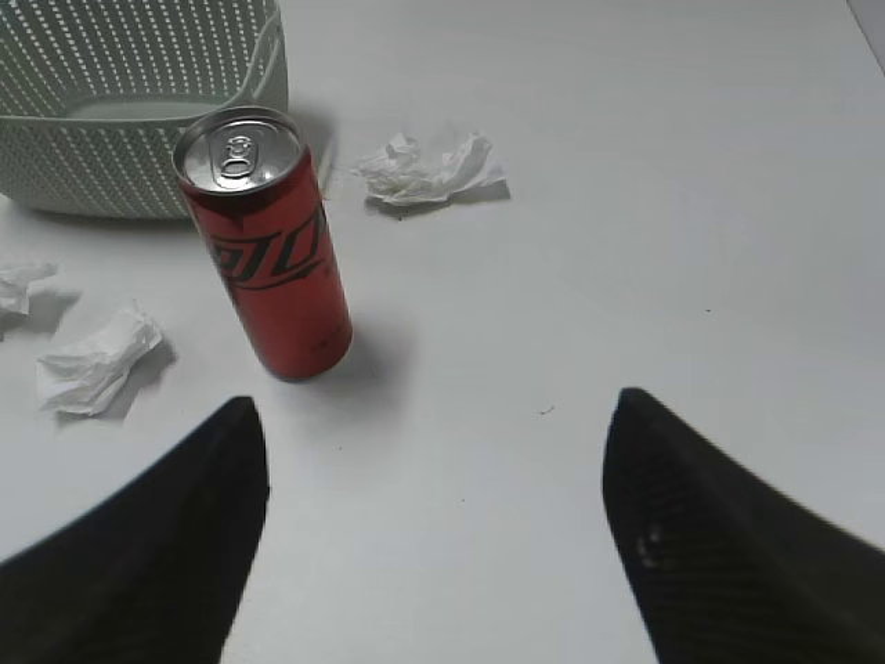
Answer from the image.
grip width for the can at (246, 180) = 5.4 cm.
